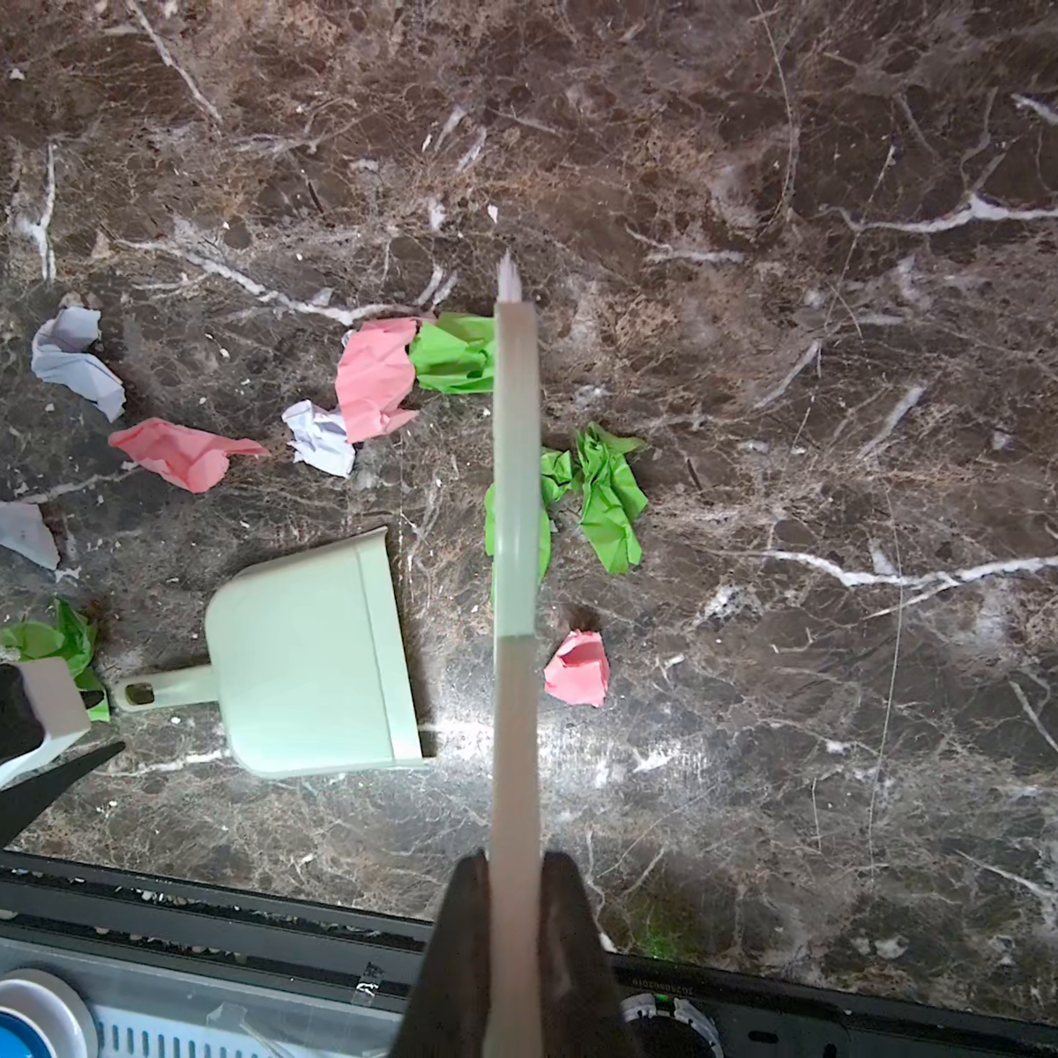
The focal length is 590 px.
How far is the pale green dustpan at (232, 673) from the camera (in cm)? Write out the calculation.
Physical size ≈ 18.2 cm
Opposite edges: (113, 694), (402, 645)
Size in pixels = √((402 − 113)² + (694 − 645)²) = 293 px
Distance from the camera = focal length × physical size ÷ size in pixels = 590 × 18.2 ÷ 293 = 36.6 cm
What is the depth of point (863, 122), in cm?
28.5
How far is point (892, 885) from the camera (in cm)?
31.8
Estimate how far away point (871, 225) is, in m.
0.289
